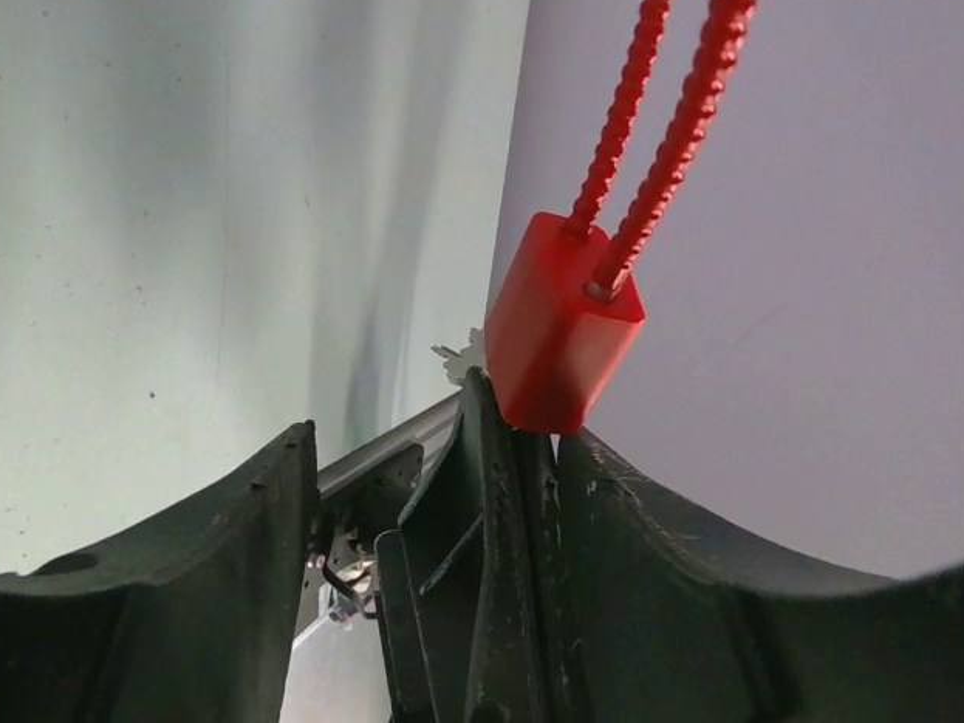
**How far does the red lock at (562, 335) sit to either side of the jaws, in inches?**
right: 1 inch

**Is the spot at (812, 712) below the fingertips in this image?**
yes

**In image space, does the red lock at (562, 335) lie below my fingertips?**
no

